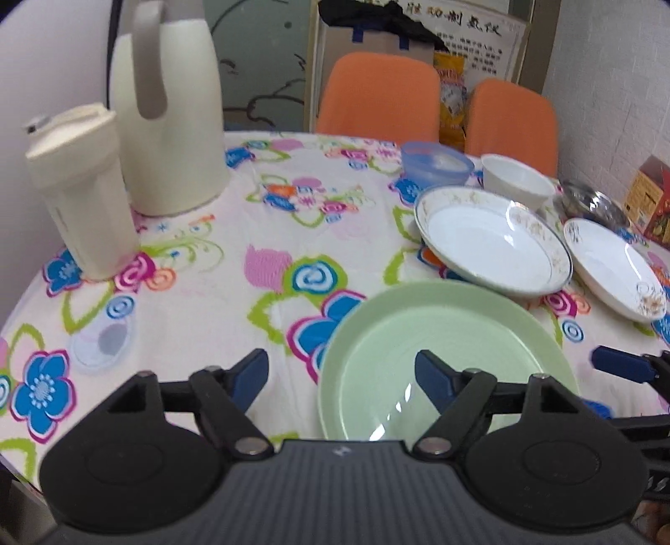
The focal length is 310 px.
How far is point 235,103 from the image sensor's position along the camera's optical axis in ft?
4.25

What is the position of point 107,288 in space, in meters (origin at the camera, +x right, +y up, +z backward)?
(-0.211, -0.008, -0.217)

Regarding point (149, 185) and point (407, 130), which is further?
point (407, 130)

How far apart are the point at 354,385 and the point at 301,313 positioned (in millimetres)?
68

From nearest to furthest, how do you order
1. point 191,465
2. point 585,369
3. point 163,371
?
point 191,465
point 163,371
point 585,369

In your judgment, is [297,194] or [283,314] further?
[297,194]

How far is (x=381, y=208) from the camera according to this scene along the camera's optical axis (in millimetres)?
339

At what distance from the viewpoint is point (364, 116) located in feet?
2.74

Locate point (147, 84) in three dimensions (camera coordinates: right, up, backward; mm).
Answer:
(-156, 152, -173)

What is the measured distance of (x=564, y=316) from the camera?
24.4cm

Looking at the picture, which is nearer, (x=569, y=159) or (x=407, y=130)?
(x=407, y=130)

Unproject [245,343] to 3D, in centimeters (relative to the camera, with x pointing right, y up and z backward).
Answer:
(-6.7, -4.3, -19.9)

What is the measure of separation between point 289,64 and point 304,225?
1.29 metres

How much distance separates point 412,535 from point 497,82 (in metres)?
1.11

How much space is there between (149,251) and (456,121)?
127.4 cm

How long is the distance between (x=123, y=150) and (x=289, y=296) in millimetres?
233

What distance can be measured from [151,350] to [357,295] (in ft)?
0.53

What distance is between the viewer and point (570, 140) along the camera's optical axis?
0.91 m

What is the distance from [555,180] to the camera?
0.51m

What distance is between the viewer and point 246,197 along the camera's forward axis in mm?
333

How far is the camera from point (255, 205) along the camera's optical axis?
32.2 centimetres

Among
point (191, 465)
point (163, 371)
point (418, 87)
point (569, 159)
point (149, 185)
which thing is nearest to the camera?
point (191, 465)

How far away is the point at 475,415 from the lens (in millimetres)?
72
